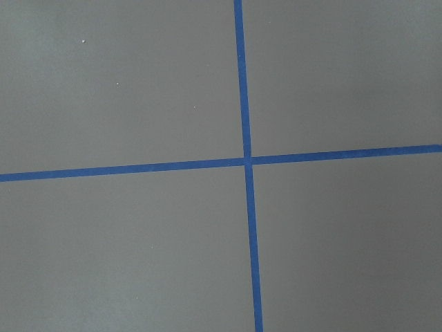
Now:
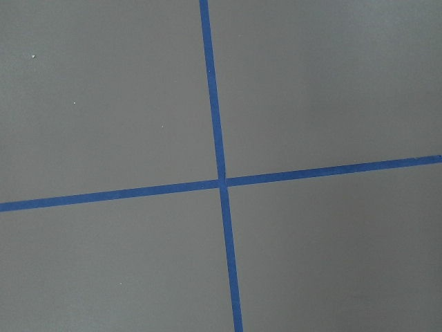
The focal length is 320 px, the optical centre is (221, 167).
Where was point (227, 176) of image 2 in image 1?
[252, 155]
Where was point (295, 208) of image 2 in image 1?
[316, 188]
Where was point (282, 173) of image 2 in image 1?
[305, 154]
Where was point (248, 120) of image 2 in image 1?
[275, 103]
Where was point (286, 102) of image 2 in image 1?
[312, 86]
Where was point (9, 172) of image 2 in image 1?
[60, 144]
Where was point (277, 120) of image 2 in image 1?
[303, 104]
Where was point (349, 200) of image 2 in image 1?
[369, 182]
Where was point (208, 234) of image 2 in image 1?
[233, 207]
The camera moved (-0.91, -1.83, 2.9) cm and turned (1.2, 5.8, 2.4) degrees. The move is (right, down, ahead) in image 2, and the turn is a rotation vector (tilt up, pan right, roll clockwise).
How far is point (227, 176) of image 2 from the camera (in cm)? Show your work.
In image 1: (252, 155)
Lens distortion: small
Without the rotation = (252, 155) rotated by (-1.2, -5.8, -2.4) degrees = (219, 161)
Disparity in y = 161 - 176 = -15 px
Pixels from centre = 161 - 167 = -6 px
Depth = (focal length * move down - pixels from centre * move ahead) / disparity = (320 * (-1.83) - (-6) * 2.9) / (-15) = (-585.6 - (-17.4)) / (-15) = -568.2 / (-15) = 37.9 cm
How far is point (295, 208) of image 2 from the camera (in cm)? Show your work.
In image 1: (316, 188)
Lens distortion: small
Without the rotation = (316, 188) rotated by (-1.2, -5.8, -2.4) degrees = (283, 191)
Disparity in y = 191 - 208 = -17 px
Pixels from centre = 191 - 167 = 24 px
Depth = (focal length * move down - pixels from centre * move ahead) / disparity = (320 * (-1.83) - 24 * 2.9) / (-17) = (-585.6 - 69.6) / (-17) = -655.2 / (-17) = 38.5 cm
